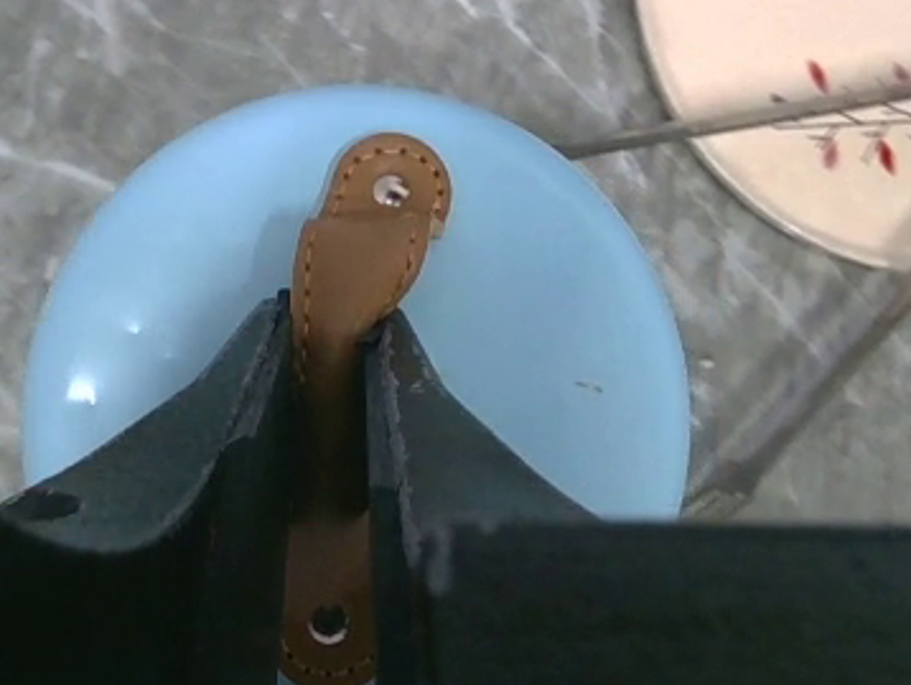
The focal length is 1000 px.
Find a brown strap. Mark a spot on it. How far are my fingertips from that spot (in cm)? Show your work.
Where the fingertips would meet: at (336, 326), depth ≈ 14.9 cm
Brown strap: at (360, 258), depth ≈ 14.3 cm
Ahead = object depth - fingertip depth = 14.3 - 14.9 = -0.6 cm
Right of the fingertips ≈ 0.4 cm
Down from the fingertips ≈ -1.0 cm
Straight-line distance = sqrt(ahead^2 + right^2 + down^2) = sqrt((-0.6)^2 + 0.4^2 + (-1.0)^2) = 1.2 cm
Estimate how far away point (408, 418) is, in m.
0.10
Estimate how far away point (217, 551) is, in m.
0.07
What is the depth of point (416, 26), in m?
0.38
